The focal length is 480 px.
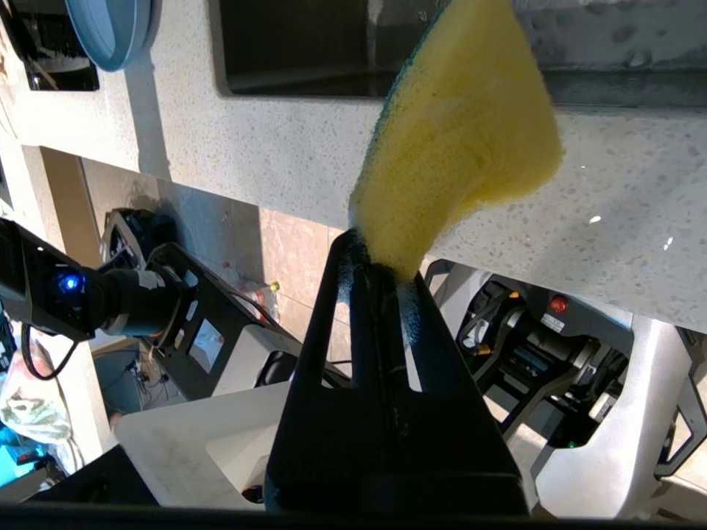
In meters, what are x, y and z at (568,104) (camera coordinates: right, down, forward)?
(0.113, -0.084, 0.255)

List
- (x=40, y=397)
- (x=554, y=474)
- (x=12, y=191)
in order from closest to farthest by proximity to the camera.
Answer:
(x=554, y=474) < (x=12, y=191) < (x=40, y=397)

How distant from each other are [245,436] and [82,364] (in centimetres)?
113.1

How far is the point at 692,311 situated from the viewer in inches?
9.36

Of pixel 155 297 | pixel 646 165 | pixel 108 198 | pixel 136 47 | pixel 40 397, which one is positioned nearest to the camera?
pixel 646 165

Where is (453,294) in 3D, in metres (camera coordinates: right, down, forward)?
(0.225, 0.068, 1.097)

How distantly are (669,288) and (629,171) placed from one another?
0.061 metres

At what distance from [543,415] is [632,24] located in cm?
91.7

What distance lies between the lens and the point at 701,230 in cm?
22.5

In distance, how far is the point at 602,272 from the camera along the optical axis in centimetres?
26.0

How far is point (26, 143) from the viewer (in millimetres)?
953

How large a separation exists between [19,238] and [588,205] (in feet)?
1.599

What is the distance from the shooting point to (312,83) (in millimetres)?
507

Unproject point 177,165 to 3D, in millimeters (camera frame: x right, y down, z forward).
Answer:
(-207, -117, 542)

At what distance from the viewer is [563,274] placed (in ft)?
0.899

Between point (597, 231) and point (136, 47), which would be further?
point (136, 47)

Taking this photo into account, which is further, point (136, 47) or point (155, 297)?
point (155, 297)

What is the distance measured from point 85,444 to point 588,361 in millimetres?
1447

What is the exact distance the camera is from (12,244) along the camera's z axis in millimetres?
437

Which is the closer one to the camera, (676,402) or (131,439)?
(131,439)

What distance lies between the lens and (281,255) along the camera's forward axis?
190.2 cm

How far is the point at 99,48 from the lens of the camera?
21.86 inches

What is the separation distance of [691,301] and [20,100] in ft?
3.580
